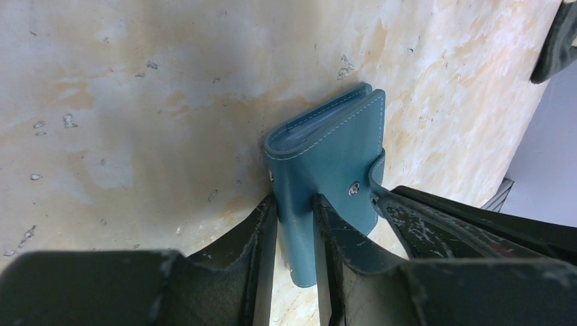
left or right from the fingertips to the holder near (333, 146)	right
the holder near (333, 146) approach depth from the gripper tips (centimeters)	1.4
